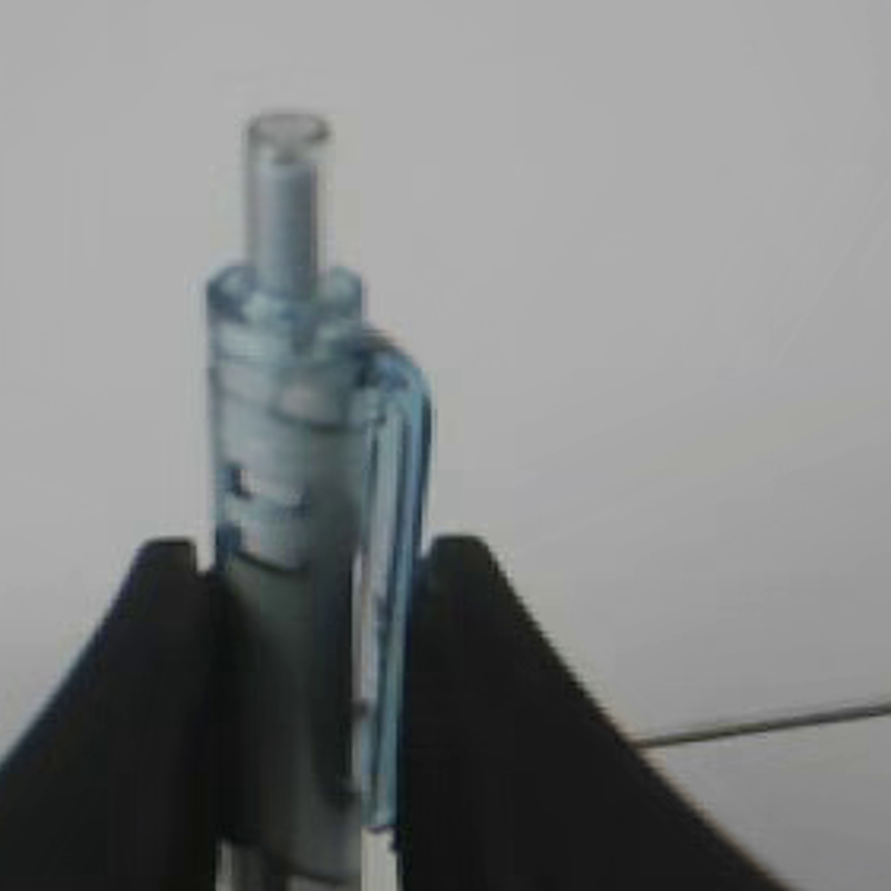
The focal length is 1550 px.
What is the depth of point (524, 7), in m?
0.475
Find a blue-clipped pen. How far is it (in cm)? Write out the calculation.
Pixel: (305, 512)
Opposite edges: (233, 596), (410, 596)
Size in pixels = 410 − 233 = 177 px
Actual size ≈ 1.2 cm
Distance = focal length × actual size / size in pixels = 1550 × 1.2 / 177 = 10.5 cm
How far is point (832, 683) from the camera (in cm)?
29.1
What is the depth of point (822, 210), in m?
0.360
